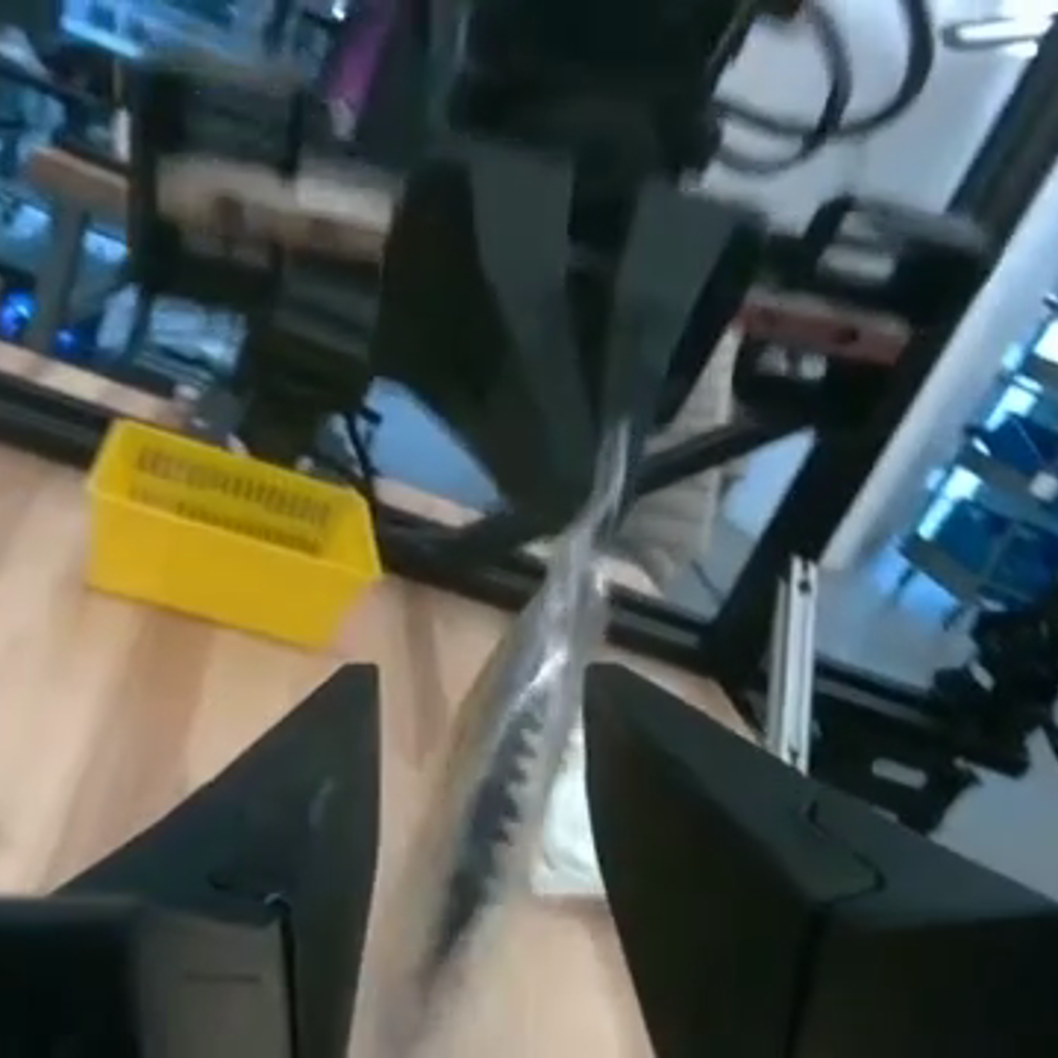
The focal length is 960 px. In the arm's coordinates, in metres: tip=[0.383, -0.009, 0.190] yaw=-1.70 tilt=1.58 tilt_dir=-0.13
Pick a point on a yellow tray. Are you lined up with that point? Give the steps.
Yellow tray: pixel (230, 542)
Spot straight below the gripper: below the picture
Error right in the picture ≈ -0.057 m
Error up in the picture ≈ 0.352 m
Picture right, in the arm's axes = (cos(yaw), sin(yaw)) = (cos(-1.70), sin(-1.70)) = (-0.129, -0.992)
Picture up, in the arm's axes = (-sin(yaw), cos(yaw)) = (0.992, -0.129)
Move = error right * picture right + error up * picture up = -0.057 * (-0.129, -0.992) + 0.352 * (0.992, -0.129) = (0.357, 0.011) m
Goal = tip + move = (0.383, -0.009) + (0.357, 0.011) = (0.740, 0.002) m
Length of the move = sqrt(0.357^2 + 0.011^2) = 0.357 m
Lined up (within 0.02 m)? 0.357 >= 0.02, so no
